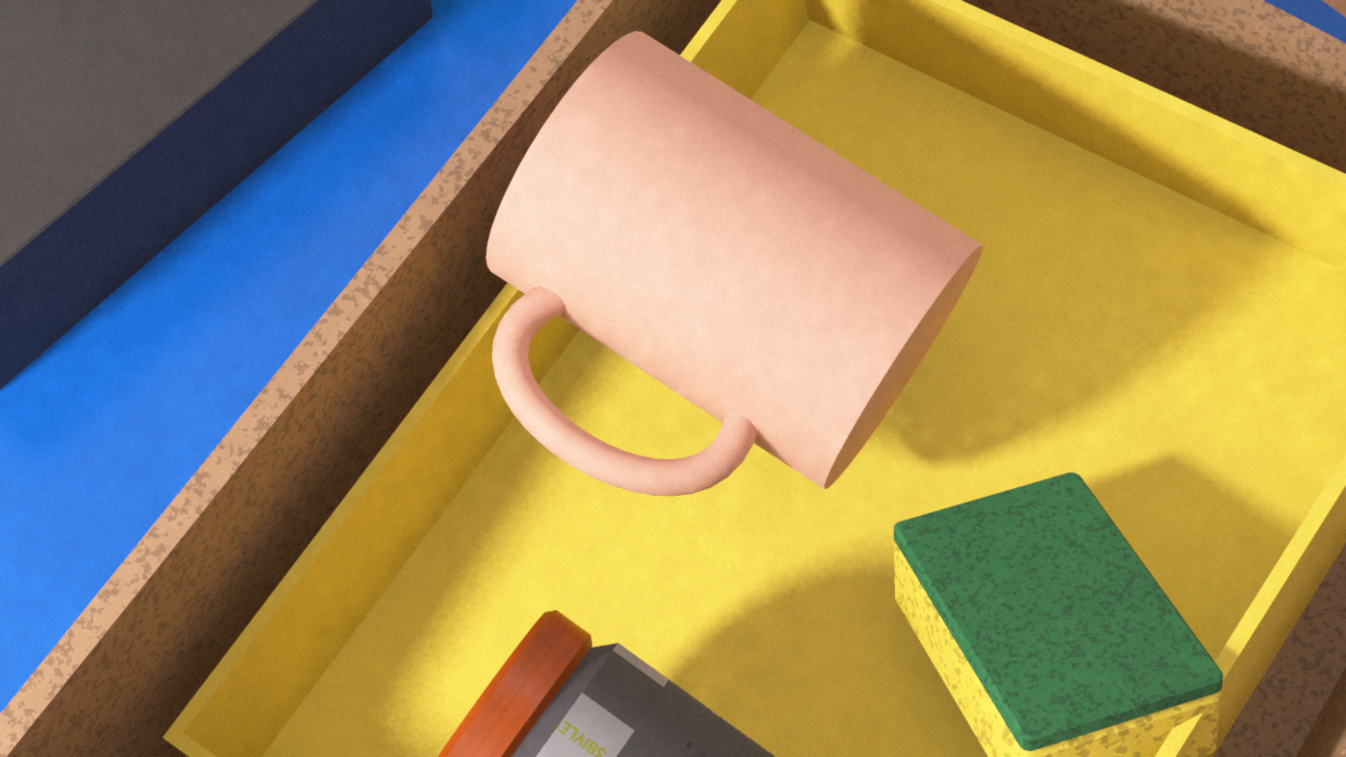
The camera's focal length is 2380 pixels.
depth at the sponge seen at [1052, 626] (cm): 61
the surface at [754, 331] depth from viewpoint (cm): 63
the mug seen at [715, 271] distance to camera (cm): 63
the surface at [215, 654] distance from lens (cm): 70
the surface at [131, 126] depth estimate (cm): 75
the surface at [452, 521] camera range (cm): 72
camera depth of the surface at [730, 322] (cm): 63
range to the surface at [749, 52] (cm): 75
